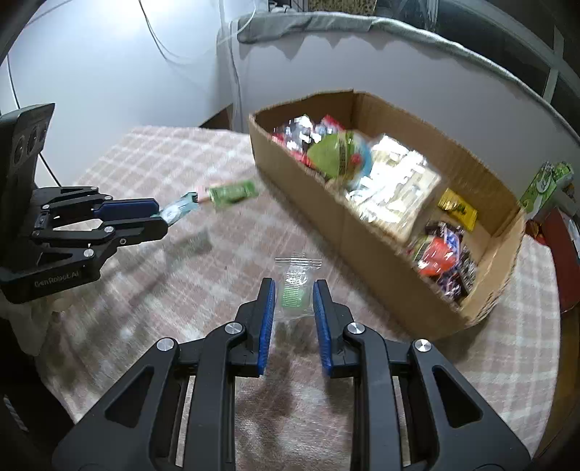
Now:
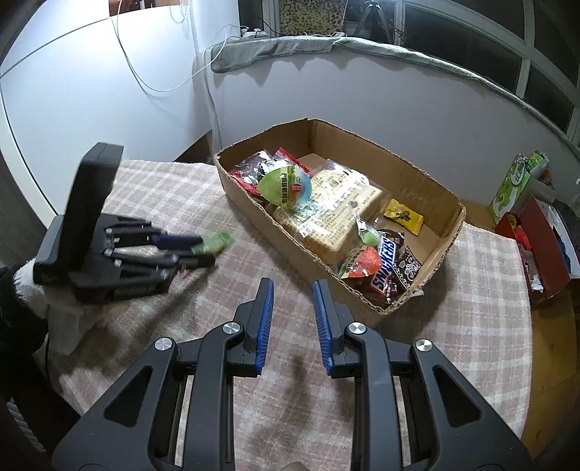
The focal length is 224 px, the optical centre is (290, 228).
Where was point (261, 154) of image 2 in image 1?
[302, 121]
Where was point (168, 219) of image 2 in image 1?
[184, 189]
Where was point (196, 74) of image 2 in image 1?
[220, 43]
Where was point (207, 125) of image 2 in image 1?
[228, 98]
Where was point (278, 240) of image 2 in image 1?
[334, 220]
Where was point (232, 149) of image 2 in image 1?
[269, 112]
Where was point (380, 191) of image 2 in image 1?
[440, 177]
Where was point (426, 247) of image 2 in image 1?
[480, 246]
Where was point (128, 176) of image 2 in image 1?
[140, 142]
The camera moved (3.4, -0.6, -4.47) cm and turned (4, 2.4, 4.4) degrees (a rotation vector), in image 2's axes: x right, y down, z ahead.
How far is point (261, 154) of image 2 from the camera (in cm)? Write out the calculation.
In image 1: (302, 121)
Lens distortion: too large to triangulate
Depth by eye ≈ 27.6 cm
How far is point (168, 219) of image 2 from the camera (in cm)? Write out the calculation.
In image 1: (184, 189)
Lens distortion: too large to triangulate
Depth by eye ≈ 27.3 cm
